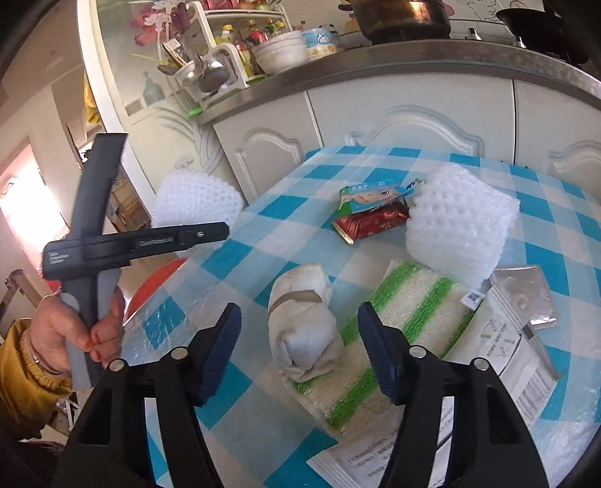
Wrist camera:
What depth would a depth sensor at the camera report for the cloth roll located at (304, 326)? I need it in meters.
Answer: 0.13
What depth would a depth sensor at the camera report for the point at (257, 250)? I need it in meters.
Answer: 0.27
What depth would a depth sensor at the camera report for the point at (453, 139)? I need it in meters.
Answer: 0.31
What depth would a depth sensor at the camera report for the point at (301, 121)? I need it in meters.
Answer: 0.48
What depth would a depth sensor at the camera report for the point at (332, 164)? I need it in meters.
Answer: 0.40
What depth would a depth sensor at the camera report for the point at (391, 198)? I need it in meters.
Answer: 0.21
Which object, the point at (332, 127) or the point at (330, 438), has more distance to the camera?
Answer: point at (332, 127)
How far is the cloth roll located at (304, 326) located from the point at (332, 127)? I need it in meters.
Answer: 0.45
